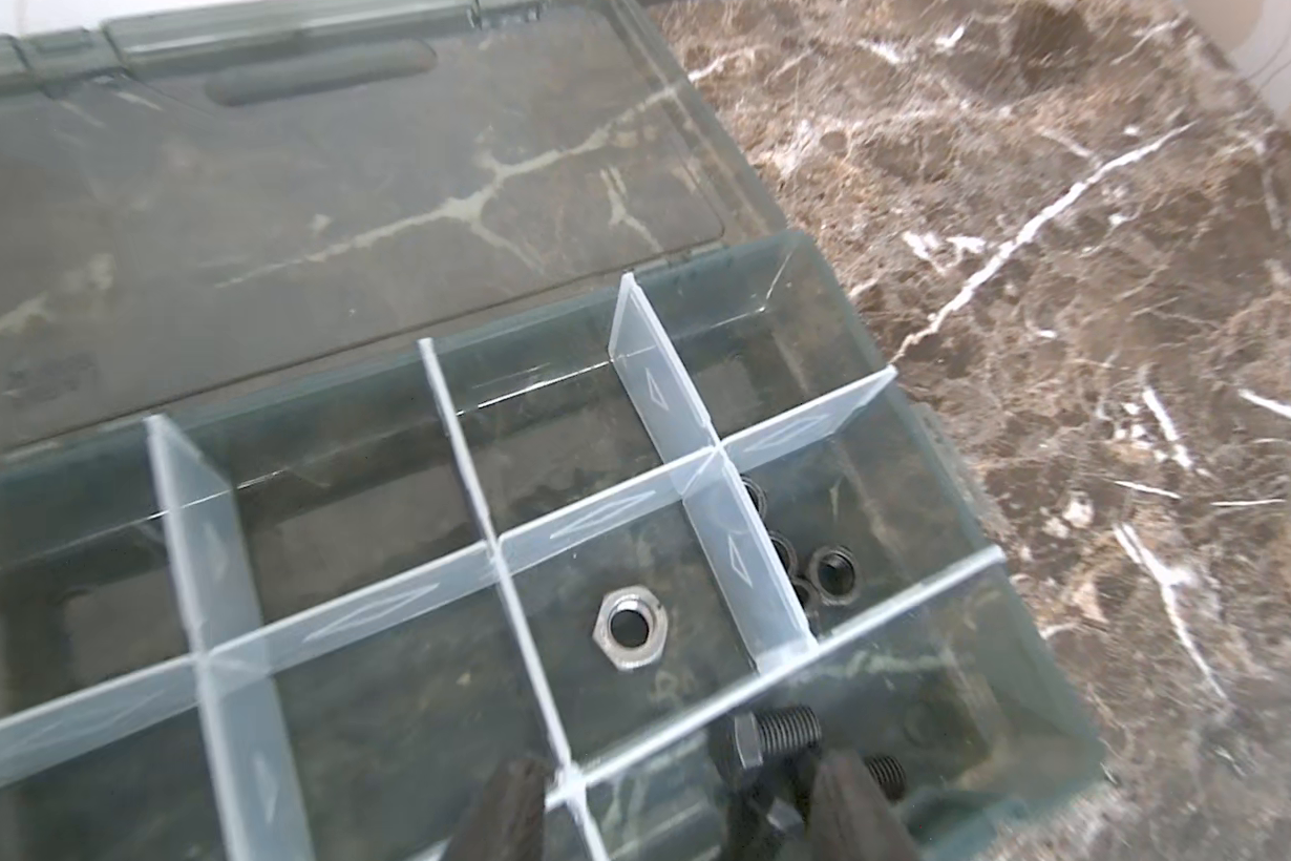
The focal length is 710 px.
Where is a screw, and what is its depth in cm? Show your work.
Position in the image: (758, 739)
Opposite edges: (715, 766), (805, 707)
Apparent span = √((805 − 715)² + (766 − 707)²) = 108 px
True span ≈ 3.4 cm
Depth = focal length × true span ÷ apparent span = 710 × 3.4 ÷ 108 = 22.4 cm
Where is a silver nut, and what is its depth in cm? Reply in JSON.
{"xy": [632, 599], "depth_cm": 24.2}
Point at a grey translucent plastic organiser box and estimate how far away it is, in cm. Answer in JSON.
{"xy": [100, 857], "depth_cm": 19.5}
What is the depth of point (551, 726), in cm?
17.9
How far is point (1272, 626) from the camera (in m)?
0.30
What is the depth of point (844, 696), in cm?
25.2
